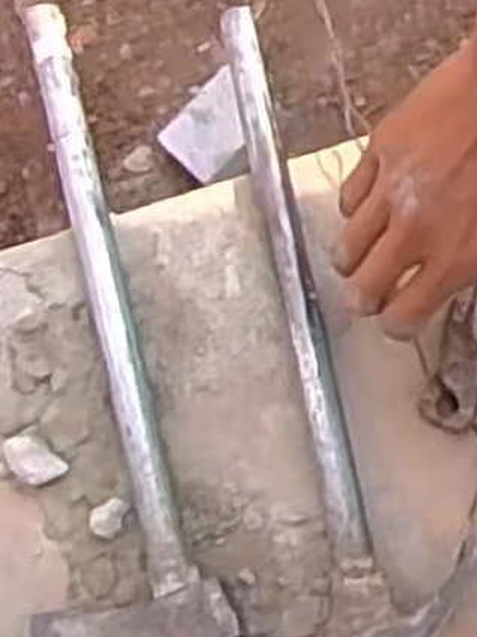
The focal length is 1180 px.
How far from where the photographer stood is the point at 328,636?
1.780 feet

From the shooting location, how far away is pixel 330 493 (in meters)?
0.55

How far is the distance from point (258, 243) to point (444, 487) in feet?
0.50

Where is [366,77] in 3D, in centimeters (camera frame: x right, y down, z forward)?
(25.2, -47.6, 228.2)

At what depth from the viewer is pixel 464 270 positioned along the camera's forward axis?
48.8 cm

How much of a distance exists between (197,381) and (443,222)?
0.543 feet

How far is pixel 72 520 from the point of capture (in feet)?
1.91

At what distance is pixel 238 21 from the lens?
61.1cm

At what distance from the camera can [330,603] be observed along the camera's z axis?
551 millimetres

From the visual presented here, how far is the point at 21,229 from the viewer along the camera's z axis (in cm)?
236.1

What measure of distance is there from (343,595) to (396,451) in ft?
0.26

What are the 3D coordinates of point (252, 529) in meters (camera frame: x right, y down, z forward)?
(0.007, 0.099, 0.572)

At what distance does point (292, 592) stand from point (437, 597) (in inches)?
2.69

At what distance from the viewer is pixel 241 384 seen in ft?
1.93

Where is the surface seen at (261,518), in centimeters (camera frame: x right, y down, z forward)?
(1.2, 9.4, 57.4)

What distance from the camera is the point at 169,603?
0.55 metres

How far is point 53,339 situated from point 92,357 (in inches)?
0.87
